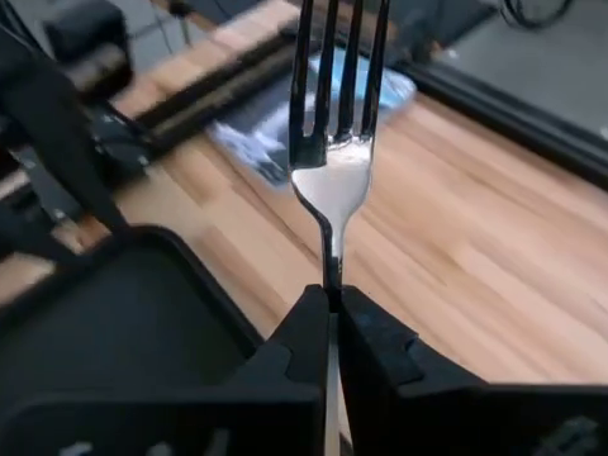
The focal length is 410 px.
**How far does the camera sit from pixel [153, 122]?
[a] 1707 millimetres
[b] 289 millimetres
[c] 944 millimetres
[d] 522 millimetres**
[d] 522 millimetres

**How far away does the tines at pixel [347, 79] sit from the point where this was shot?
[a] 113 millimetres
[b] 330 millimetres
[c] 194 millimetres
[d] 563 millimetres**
[a] 113 millimetres

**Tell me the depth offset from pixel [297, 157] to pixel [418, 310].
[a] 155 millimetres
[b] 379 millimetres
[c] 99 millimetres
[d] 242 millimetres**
[d] 242 millimetres

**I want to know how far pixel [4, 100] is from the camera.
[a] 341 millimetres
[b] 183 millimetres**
[b] 183 millimetres

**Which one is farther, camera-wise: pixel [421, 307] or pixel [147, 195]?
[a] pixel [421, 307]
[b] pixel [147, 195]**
[b] pixel [147, 195]

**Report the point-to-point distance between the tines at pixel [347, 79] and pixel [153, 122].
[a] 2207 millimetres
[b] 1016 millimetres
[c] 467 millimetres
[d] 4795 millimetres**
[c] 467 millimetres

